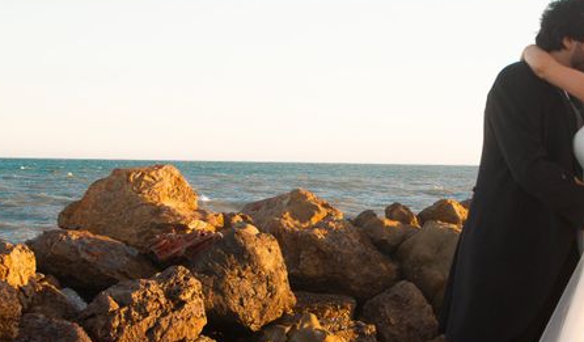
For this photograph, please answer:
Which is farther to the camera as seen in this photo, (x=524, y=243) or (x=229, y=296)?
(x=229, y=296)

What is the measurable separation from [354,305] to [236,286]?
5.01 feet

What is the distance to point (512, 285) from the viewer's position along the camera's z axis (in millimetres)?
4312

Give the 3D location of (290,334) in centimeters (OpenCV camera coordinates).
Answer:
(-1, 124, 761)

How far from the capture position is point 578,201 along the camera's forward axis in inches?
164

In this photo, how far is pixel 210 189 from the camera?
45497 mm

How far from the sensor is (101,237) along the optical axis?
8143 millimetres

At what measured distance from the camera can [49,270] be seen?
798 cm

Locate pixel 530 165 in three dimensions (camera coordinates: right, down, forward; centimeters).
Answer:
(101, -2, 417)

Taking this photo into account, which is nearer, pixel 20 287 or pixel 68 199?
pixel 20 287

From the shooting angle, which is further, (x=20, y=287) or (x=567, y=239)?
(x=20, y=287)

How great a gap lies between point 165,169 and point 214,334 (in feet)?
6.99

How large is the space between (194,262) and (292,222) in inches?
60.6

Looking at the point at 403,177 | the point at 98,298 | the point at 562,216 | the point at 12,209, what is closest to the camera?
the point at 562,216

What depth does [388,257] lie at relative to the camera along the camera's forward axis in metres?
9.33

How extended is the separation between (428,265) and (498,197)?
15.9 ft

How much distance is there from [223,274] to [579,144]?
3.80 metres

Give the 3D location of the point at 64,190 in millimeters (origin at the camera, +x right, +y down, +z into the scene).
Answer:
(-7976, 687, 35919)

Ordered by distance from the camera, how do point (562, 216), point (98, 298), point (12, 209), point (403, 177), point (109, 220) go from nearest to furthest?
point (562, 216) < point (98, 298) < point (109, 220) < point (12, 209) < point (403, 177)

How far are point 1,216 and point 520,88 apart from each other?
21.3m

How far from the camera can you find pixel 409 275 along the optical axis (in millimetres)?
9259

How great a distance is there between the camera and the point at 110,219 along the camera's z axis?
8.75 meters

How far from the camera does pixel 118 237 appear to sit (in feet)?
28.1
